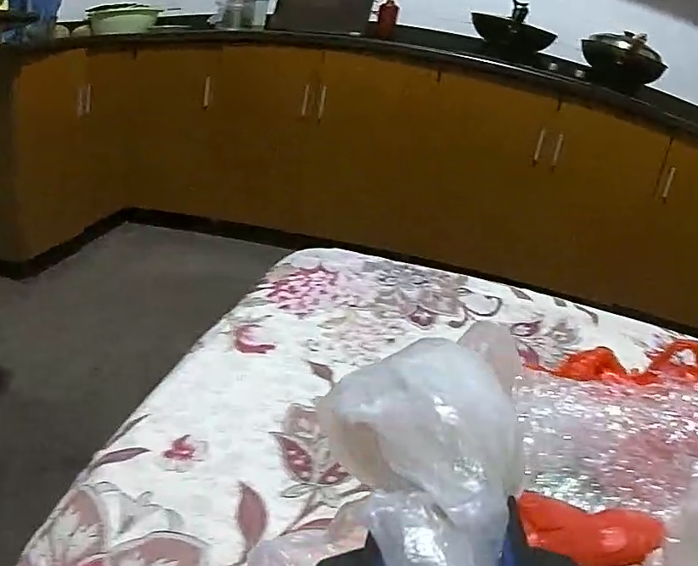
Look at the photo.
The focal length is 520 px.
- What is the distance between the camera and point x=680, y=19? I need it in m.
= 1.63
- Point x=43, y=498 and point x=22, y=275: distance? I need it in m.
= 1.03
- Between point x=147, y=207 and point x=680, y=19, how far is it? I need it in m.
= 2.23
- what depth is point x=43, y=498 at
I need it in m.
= 0.78
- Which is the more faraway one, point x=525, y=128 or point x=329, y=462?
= point x=525, y=128
